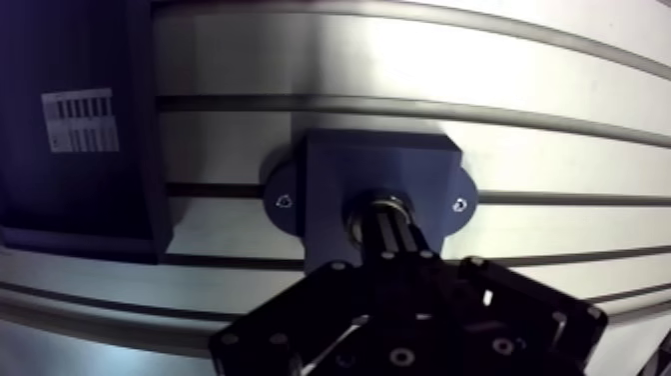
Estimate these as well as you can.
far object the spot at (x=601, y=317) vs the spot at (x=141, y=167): spot at (x=141, y=167)
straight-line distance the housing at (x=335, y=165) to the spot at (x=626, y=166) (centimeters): 21
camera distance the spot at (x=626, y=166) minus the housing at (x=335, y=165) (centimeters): 3
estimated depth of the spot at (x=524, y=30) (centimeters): 17
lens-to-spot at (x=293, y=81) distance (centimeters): 18
